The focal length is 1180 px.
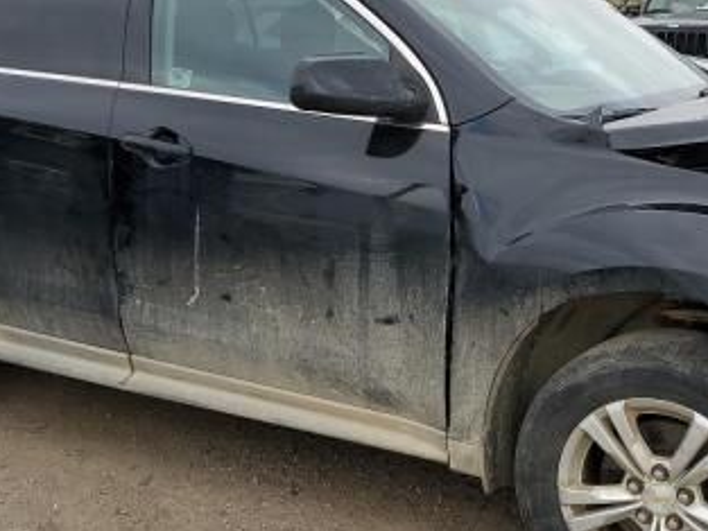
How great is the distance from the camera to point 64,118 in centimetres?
391

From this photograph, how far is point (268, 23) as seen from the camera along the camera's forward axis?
12.0ft

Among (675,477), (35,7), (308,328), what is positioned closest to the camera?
(675,477)

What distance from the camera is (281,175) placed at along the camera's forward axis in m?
3.46

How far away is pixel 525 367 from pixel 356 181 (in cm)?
71

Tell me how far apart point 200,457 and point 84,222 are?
98 cm

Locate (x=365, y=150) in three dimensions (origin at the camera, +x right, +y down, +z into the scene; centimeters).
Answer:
(3, -33, 336)

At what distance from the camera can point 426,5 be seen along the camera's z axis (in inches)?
138

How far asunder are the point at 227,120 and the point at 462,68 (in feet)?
2.47

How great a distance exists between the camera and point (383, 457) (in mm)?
4271

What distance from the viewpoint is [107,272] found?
3872 millimetres

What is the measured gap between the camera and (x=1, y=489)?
408 centimetres

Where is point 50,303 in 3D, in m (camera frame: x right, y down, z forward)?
(-1.03, 0.13, 4.06)

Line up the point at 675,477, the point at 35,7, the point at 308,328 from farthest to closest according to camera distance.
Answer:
1. the point at 35,7
2. the point at 308,328
3. the point at 675,477

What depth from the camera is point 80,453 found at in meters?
4.38

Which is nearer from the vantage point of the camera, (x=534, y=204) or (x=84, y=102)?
(x=534, y=204)

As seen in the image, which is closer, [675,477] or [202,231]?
[675,477]

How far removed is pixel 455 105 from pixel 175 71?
3.28ft

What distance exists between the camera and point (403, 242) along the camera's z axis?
328cm

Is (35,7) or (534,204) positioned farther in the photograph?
(35,7)

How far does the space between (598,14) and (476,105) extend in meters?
1.38

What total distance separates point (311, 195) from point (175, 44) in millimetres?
778

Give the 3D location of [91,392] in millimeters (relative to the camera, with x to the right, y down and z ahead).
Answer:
(-1093, 530, 4985)
